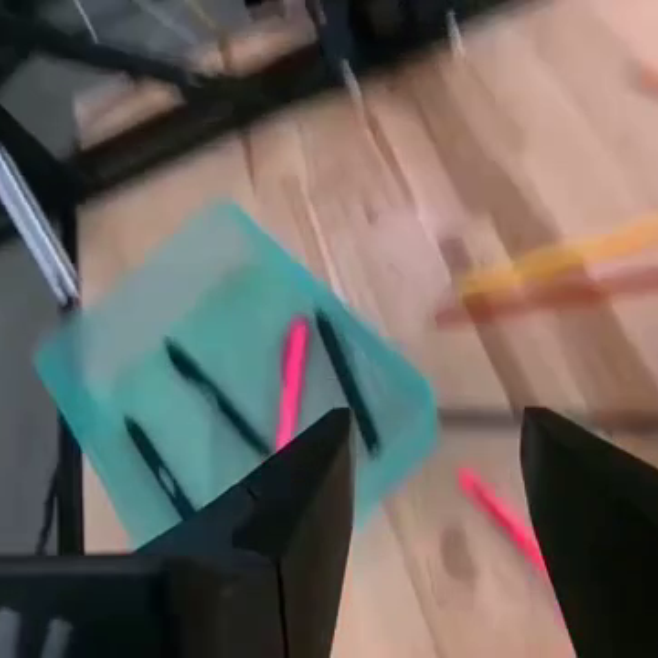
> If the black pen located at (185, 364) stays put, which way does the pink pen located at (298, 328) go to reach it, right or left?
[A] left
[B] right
A
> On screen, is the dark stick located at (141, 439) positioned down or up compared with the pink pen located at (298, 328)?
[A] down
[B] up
A
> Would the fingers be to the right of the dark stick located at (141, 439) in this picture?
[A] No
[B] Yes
B
